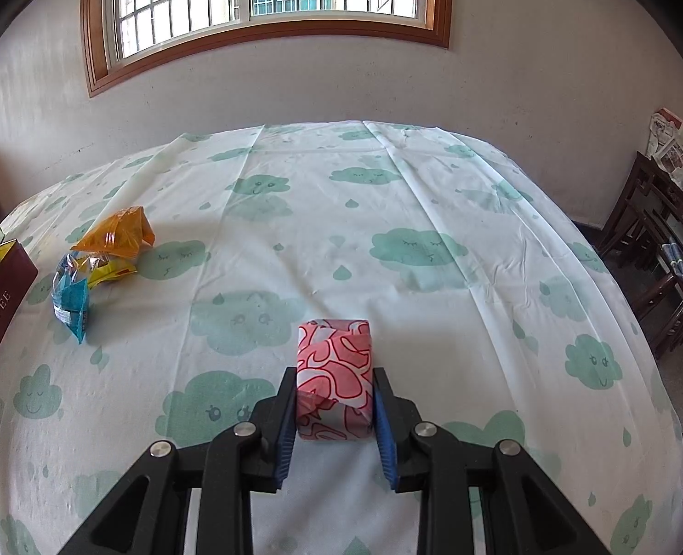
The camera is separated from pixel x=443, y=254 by 7.6 in.
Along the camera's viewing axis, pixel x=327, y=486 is 3.6 in out.
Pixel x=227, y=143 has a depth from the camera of 14.7 in.
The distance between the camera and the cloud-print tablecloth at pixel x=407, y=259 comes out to 7.4 in.
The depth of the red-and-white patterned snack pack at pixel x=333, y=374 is 4.0 in.
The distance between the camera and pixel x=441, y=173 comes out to 11.7 in.
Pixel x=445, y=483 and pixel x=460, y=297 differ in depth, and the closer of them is pixel x=445, y=483.
